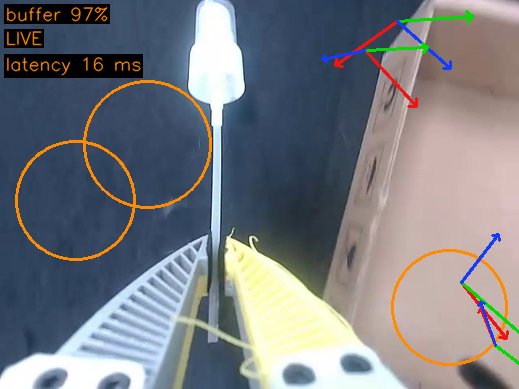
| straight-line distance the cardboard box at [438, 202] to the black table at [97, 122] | 6 inches |
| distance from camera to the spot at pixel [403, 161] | 6 inches |
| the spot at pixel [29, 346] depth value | 7 inches |
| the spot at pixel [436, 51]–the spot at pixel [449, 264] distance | 3 inches |
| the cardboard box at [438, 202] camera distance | 6 inches |
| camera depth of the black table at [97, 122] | 7 inches |
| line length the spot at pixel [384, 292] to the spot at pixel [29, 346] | 6 inches |
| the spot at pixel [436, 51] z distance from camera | 6 inches |
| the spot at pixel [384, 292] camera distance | 6 inches |
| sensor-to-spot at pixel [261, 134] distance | 7 inches |
